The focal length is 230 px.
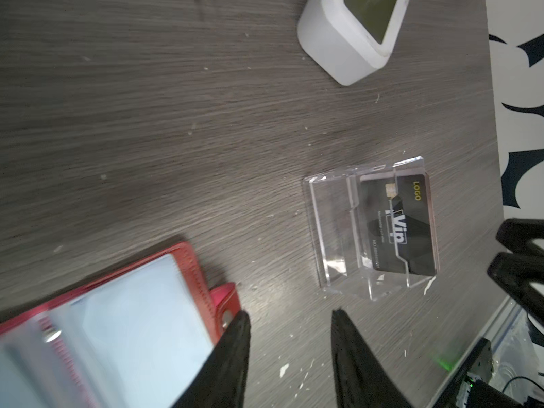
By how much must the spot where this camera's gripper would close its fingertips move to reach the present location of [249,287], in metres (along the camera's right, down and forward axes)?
(-0.022, 0.013, 0.087)

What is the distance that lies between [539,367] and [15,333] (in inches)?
36.47

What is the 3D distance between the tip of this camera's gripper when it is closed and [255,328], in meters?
0.103

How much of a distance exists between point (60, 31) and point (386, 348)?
0.378 metres

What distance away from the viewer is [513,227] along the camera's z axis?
0.387 ft

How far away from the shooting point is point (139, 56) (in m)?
0.144

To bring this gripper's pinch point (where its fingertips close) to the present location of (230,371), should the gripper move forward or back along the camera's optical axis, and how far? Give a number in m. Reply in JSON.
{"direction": "back", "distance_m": 0.027}

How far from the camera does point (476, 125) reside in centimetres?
37.2

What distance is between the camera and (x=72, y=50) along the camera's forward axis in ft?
0.427

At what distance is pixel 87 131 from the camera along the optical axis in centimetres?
13.4

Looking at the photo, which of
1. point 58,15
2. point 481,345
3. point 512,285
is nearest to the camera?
point 512,285

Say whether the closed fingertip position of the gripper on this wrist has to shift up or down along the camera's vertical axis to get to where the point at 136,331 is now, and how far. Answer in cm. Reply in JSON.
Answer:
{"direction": "down", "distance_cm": 2.4}

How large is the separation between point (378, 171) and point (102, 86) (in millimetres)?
201

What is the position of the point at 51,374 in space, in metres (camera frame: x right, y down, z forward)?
(-0.116, 0.085, 0.128)

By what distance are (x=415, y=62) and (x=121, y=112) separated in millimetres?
332

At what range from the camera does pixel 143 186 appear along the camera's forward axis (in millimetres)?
148

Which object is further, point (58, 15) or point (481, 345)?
point (481, 345)

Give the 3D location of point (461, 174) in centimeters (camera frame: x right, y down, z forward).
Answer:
(30.2, -4.4, 34.7)

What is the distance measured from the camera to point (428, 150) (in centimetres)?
29.9

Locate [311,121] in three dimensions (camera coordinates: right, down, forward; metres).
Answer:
(0.037, -0.071, 0.206)

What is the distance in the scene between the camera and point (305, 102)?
20.3 cm

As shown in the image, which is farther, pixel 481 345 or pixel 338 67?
pixel 481 345

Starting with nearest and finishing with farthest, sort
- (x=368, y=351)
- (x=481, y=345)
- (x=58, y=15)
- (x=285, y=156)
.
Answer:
(x=368, y=351) < (x=58, y=15) < (x=285, y=156) < (x=481, y=345)

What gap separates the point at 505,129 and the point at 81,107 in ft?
2.182

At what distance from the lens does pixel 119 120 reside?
0.141 meters

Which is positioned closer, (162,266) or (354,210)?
(162,266)

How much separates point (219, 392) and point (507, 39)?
2.180ft
